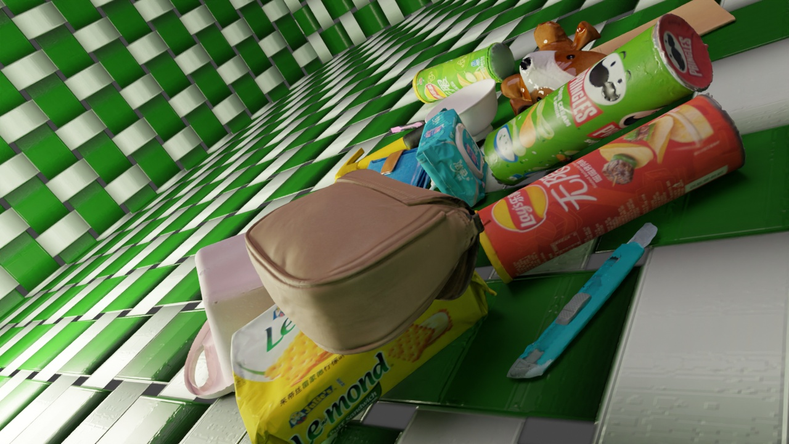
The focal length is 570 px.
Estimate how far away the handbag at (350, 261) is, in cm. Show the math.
Edges: (274, 304), (469, 207)
Physical span ≈ 17.3 cm
Apparent span = √((469 − 274)² + (304 − 207)²) = 218 px
Distance = focal length × physical span ÷ apparent span = 570 × 17.3 ÷ 218 = 45.2 cm
